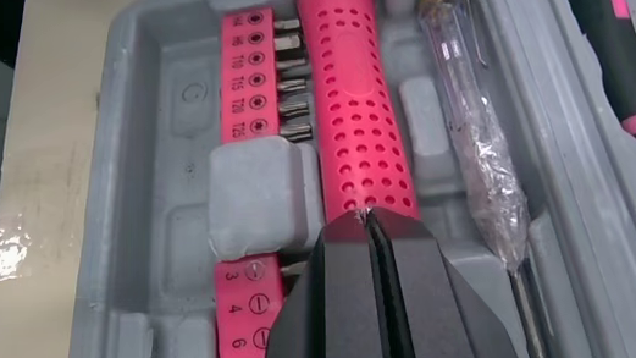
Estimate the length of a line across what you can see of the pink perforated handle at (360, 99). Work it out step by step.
Physical size ≈ 2.0 cm
Edges: (315, 106), (389, 96)
Size in the image = sqrt((389 - 315)^2 + (106 - 96)^2) = 75 px
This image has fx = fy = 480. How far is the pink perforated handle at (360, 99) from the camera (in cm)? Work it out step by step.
Depth = focal length * physical size / size in the image = 480 * 2.0 / 75 = 12.8 cm
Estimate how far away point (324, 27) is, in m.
0.14
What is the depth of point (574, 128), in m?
0.12
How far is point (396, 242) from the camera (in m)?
0.08
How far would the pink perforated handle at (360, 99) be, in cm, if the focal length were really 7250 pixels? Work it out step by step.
Depth = focal length * physical size / size in the image = 7250 * 2.0 / 75 = 193.3 cm
